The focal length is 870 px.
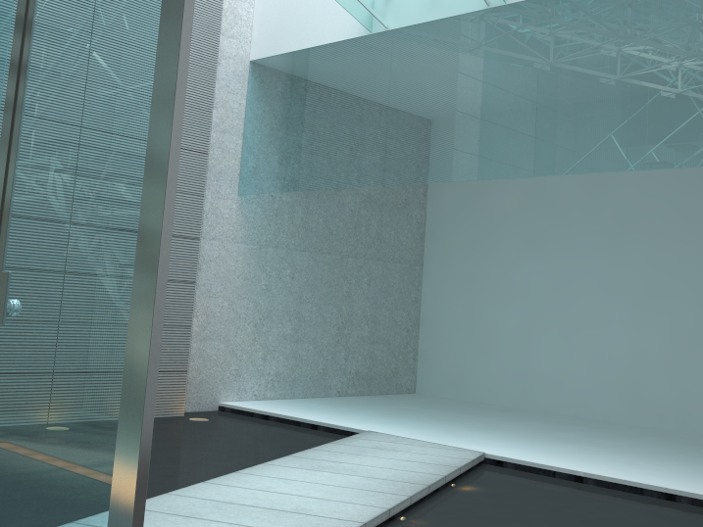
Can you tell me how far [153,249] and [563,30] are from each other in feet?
11.7

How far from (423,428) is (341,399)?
1.66 meters

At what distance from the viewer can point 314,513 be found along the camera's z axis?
332cm

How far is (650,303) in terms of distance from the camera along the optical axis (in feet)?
22.1

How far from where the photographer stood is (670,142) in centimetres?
433

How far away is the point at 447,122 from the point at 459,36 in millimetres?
554

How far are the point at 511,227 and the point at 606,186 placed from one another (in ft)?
3.22

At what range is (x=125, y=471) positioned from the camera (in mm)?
1947

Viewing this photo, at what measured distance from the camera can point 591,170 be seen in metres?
4.64

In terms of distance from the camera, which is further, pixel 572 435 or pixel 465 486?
pixel 572 435

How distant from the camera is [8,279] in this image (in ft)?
8.02

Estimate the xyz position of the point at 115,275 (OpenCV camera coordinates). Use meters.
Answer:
(-0.55, 0.03, 2.07)

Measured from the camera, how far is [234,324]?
6.77 meters

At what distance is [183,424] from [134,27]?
4.10m

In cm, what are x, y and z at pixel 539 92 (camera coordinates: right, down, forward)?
(109, -99, 491)

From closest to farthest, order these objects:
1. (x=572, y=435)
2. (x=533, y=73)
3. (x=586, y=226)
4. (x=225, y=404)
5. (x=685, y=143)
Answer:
(x=685, y=143) → (x=533, y=73) → (x=572, y=435) → (x=225, y=404) → (x=586, y=226)

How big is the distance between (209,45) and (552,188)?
3149 millimetres

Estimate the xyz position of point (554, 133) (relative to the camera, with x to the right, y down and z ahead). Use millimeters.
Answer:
(1147, -732, 4820)

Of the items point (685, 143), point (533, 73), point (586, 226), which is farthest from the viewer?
point (586, 226)

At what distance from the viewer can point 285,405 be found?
677 centimetres

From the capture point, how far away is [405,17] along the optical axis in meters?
5.69

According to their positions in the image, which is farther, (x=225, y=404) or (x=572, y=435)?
(x=225, y=404)

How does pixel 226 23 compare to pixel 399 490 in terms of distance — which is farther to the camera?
pixel 226 23
